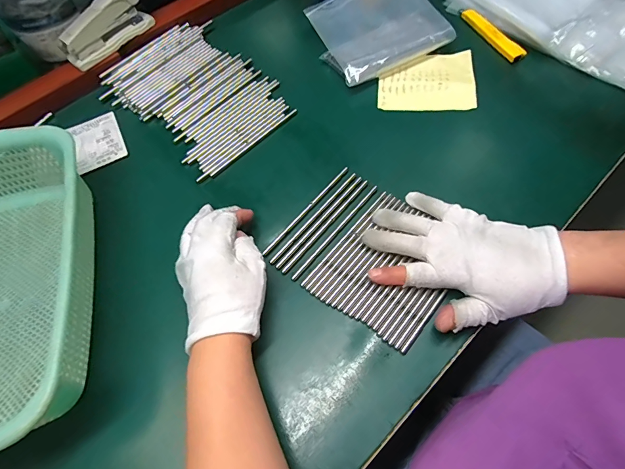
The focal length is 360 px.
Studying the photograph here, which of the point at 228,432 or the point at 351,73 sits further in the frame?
the point at 351,73

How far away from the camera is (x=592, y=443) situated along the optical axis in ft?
0.650

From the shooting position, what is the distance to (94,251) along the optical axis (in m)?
0.386

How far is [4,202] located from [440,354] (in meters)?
0.488

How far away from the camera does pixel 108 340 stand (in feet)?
1.174

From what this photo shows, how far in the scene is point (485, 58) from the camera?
47.1 cm

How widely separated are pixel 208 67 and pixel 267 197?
0.224 m

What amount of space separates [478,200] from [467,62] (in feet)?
0.650

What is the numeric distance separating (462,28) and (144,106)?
1.458 feet

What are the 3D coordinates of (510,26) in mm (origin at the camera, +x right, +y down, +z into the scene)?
(266, -278, 473)

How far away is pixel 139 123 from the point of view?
480 mm

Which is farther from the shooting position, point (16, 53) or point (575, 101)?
point (16, 53)

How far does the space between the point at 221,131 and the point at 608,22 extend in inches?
18.76

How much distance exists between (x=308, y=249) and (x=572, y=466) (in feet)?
0.841

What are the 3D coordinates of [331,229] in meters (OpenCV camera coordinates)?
(0.021, -0.005, 0.380)

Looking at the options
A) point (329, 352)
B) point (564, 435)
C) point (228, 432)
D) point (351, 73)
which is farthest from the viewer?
point (351, 73)

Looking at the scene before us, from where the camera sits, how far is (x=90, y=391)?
331 millimetres

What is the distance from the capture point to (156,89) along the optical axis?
19.23 inches

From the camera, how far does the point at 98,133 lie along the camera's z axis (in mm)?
482

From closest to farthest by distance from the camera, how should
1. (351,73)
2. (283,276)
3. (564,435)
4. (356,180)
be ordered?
1. (564,435)
2. (283,276)
3. (356,180)
4. (351,73)

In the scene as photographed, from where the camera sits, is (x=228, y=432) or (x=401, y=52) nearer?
(x=228, y=432)

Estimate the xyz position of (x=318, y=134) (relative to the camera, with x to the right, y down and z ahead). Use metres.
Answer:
(0.008, -0.121, 0.443)

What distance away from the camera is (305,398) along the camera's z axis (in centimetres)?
30.8
